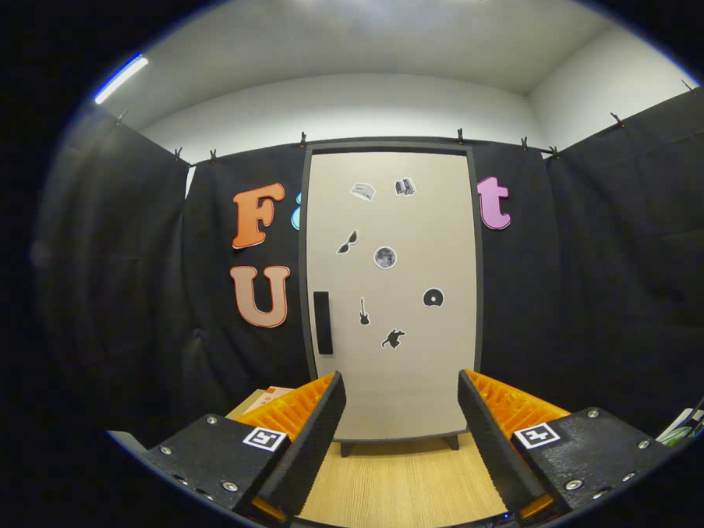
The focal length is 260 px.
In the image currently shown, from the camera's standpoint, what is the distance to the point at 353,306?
52.0 centimetres

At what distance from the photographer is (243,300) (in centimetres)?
112.3

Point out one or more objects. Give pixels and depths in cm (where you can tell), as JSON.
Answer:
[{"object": "dark handle", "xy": [323, 323], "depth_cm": 50.7}, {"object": "shoe cabinet door", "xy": [397, 211], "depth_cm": 52.7}, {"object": "light wooden tabletop", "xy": [401, 485]}, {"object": "closed door", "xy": [394, 290], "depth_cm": 51.7}]

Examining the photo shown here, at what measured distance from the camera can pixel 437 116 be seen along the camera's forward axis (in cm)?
130.0

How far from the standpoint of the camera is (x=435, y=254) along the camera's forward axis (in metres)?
0.51

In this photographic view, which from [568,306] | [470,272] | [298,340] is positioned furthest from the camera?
[298,340]

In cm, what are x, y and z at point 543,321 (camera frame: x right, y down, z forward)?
(86.1, 30.8, 89.9)

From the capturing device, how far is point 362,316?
515mm

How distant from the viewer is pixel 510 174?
1064mm

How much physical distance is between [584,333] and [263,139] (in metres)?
1.95

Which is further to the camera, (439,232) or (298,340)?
(298,340)

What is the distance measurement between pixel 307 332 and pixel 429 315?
0.26 meters

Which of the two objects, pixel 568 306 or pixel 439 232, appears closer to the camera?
pixel 439 232

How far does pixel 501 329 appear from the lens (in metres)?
1.02

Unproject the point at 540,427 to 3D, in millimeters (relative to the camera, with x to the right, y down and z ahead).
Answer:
(64, 70, 55)

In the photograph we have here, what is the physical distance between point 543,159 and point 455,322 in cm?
108.3

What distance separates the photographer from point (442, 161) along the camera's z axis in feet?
1.72

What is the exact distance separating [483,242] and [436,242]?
700 millimetres
